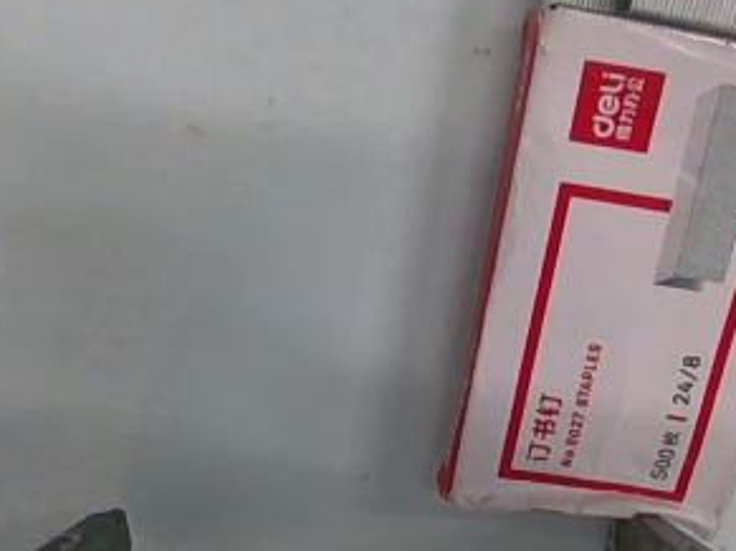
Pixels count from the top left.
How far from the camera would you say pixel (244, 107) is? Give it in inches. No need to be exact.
5 inches from the camera.

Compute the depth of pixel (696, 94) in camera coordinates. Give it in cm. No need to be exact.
I'd say 12 centimeters.

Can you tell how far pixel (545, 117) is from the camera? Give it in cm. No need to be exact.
It's about 12 centimeters away.

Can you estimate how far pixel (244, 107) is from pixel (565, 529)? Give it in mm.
It comes to 79 millimeters.

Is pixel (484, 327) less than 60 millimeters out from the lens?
no

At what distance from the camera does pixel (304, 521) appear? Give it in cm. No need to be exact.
15 centimeters or so.

